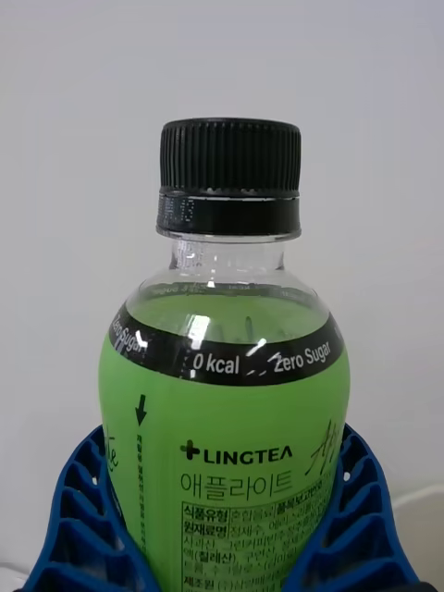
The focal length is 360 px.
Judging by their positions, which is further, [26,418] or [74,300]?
[26,418]

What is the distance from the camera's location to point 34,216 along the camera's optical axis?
36.9 cm

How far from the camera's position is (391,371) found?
0.940ft

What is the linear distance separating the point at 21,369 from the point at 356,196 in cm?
42.8

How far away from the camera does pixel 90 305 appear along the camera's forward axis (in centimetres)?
38.4

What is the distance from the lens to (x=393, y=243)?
26.9cm

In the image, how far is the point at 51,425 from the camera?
0.457 meters

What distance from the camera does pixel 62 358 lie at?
0.418 metres

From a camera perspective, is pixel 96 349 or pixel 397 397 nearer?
pixel 397 397

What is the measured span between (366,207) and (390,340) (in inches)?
4.11

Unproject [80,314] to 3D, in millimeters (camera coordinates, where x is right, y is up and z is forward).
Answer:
(-151, -20, 391)

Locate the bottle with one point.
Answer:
[232, 435]

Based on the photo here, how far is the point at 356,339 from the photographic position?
292mm

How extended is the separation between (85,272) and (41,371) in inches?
6.07

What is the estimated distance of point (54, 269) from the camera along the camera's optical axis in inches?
15.10

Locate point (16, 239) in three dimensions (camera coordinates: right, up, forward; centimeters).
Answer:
(-21.9, 6.2, 38.5)

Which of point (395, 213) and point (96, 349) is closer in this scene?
point (395, 213)

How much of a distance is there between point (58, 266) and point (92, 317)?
0.211 ft
